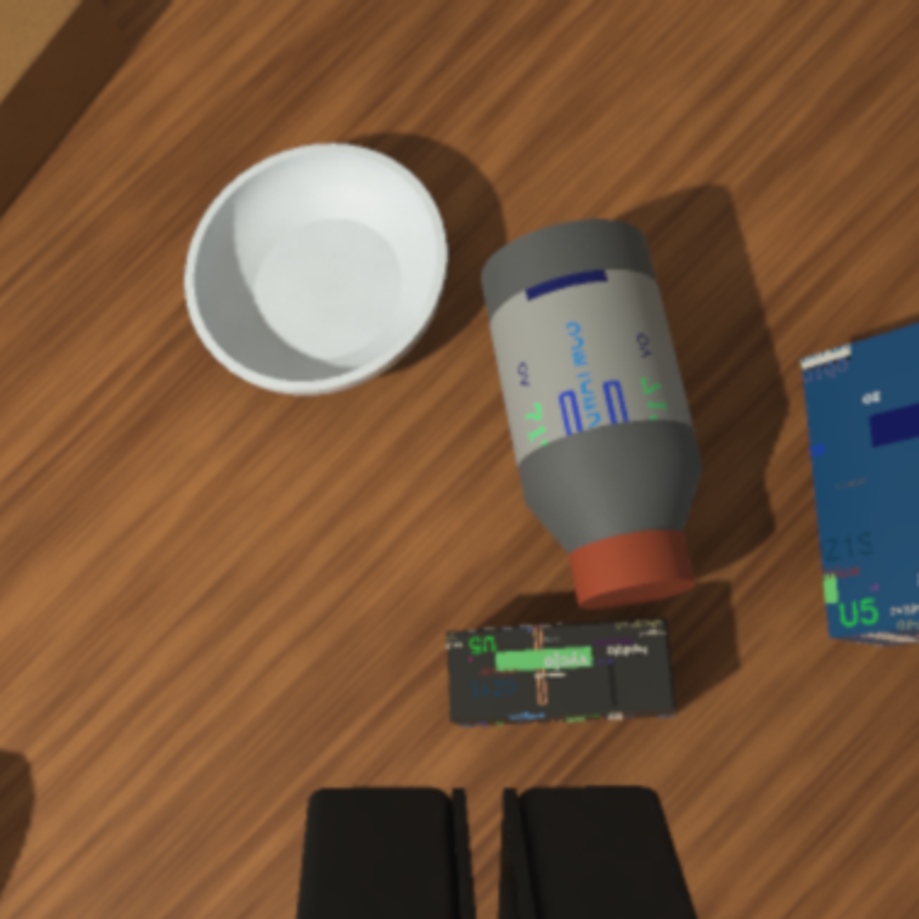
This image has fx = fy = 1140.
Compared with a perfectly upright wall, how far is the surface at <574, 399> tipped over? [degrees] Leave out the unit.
76
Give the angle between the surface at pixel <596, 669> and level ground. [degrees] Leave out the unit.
0
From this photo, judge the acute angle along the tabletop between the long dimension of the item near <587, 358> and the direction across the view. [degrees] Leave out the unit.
80
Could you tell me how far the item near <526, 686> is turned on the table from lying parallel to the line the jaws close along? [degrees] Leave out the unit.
2
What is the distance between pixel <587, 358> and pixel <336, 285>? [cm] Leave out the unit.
10
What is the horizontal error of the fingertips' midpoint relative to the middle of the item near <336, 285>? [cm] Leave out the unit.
17
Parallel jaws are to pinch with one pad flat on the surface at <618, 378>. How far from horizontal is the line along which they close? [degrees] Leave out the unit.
74
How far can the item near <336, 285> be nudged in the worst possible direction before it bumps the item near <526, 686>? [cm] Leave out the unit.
8
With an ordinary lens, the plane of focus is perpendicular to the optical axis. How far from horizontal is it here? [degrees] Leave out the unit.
18
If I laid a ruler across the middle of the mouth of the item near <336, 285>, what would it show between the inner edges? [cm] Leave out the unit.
7
